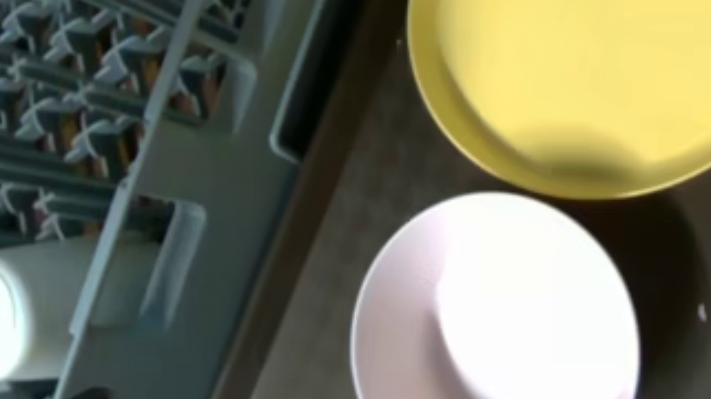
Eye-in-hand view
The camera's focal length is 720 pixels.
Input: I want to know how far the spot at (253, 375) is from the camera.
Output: 38.5 centimeters.
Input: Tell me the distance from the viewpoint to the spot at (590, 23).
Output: 31.5 centimeters.
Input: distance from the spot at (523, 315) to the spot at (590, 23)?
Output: 13.6 centimeters.
